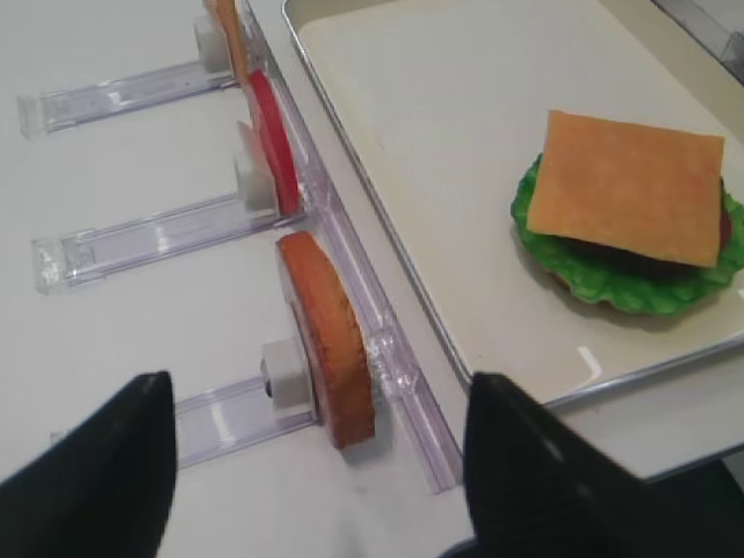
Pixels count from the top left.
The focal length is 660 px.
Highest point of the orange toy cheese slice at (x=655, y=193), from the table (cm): 4.8
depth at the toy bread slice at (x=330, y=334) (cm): 25.3
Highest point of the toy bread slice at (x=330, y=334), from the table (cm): 9.9
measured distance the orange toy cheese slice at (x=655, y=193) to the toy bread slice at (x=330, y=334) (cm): 20.2
